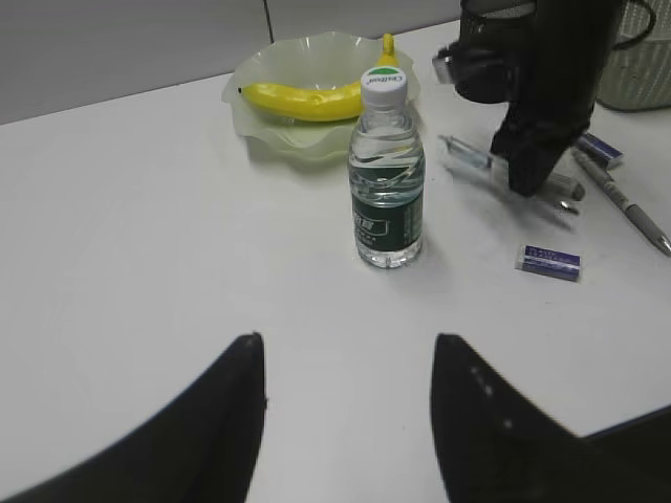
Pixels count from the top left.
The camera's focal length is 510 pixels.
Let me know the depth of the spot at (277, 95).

Depth: 571 mm.

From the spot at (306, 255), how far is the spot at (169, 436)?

The distance is about 383 mm.

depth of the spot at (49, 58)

615 mm or so.

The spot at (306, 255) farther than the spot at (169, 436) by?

By about 383 mm.

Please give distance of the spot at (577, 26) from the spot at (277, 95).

About 322 mm apart.

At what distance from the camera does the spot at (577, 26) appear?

Looks like 338 mm.

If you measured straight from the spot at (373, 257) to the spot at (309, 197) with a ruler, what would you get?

Roughly 116 mm.

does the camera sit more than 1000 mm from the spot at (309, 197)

no

